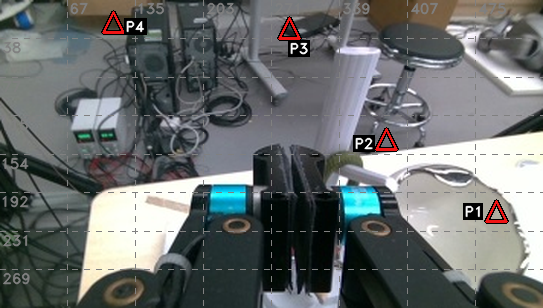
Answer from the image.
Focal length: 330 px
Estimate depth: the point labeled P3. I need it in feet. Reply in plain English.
The camera is 7.4 feet from the point labeled P3.

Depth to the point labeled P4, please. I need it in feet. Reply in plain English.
About 7.1 feet from the camera.

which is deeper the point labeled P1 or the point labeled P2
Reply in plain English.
The point labeled P2 is more distant.

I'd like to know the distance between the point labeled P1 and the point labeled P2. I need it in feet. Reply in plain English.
That's roughly 4.2 feet.

